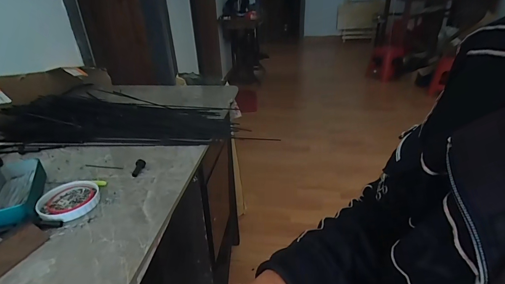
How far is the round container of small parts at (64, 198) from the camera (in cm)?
48.2
